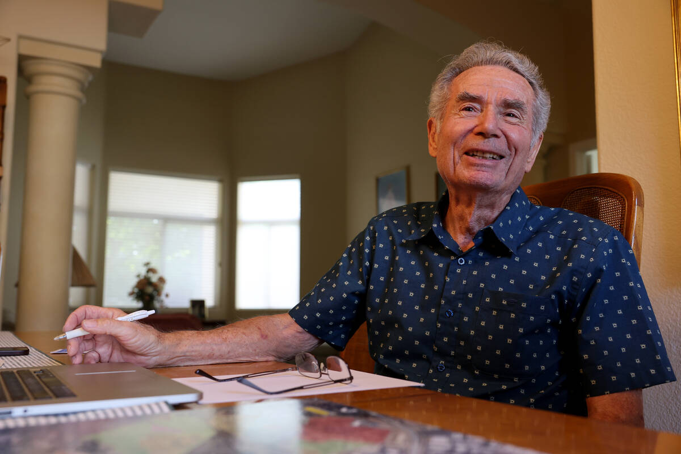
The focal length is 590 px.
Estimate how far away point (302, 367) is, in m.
0.881
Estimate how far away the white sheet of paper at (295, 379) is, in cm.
82.3
